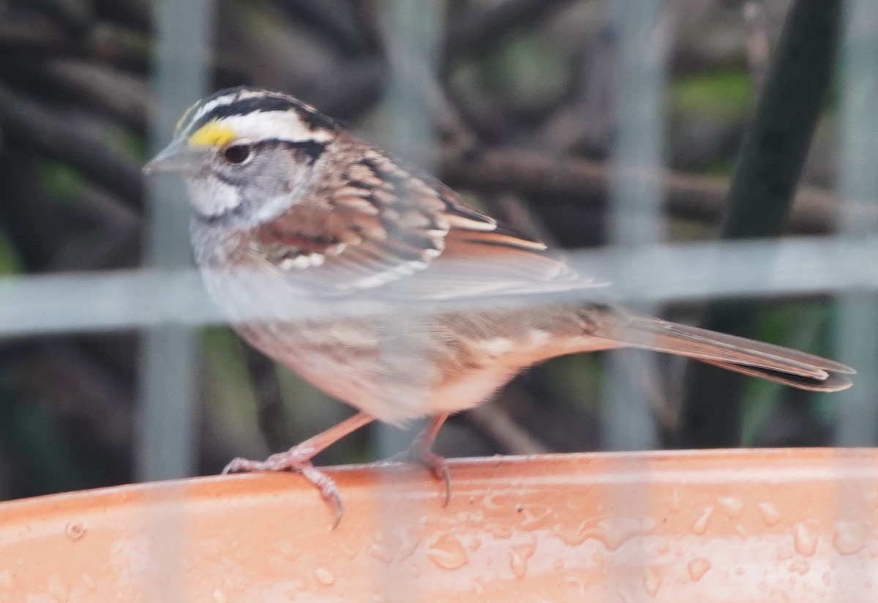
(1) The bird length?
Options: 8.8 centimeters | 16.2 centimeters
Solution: 16.2 centimeters
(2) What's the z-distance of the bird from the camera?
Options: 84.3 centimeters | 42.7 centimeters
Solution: 42.7 centimeters
